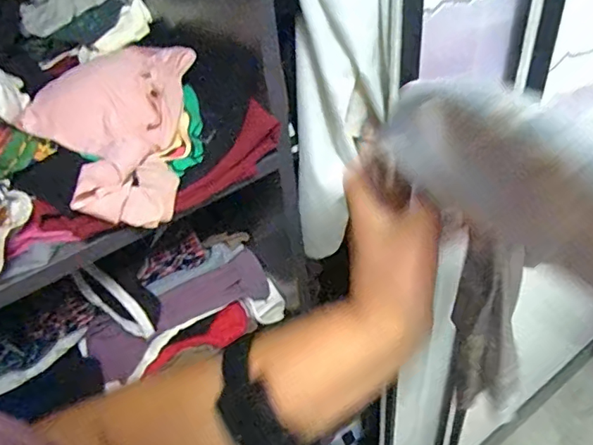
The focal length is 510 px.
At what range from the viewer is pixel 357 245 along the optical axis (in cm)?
34.5

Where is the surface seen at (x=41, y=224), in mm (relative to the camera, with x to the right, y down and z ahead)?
(-209, 2, 422)

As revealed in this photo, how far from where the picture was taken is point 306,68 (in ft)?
1.76

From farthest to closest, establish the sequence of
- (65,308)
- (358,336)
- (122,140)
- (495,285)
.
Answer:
1. (65,308)
2. (122,140)
3. (495,285)
4. (358,336)

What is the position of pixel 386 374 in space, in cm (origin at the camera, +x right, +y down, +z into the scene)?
(5.8, 9.8, 32.9)

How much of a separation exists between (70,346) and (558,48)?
69.3cm

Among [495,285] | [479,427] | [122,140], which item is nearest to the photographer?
[495,285]

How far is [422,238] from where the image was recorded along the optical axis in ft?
0.99

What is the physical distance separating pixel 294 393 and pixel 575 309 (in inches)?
48.95

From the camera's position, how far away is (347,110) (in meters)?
0.55

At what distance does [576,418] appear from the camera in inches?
58.74

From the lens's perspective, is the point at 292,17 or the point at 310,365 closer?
the point at 310,365

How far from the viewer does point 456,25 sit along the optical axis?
1.645 ft

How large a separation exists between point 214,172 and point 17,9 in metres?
0.32

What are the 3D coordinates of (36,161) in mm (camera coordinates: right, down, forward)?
(-225, -53, 446)

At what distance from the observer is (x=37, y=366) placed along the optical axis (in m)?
0.67

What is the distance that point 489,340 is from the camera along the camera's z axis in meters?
0.48

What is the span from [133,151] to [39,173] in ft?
0.27

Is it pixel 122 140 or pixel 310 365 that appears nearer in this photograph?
pixel 310 365

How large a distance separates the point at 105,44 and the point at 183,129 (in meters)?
0.21

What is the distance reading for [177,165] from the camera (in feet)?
1.54

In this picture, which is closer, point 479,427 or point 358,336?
point 358,336

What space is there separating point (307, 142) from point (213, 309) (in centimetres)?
24.9
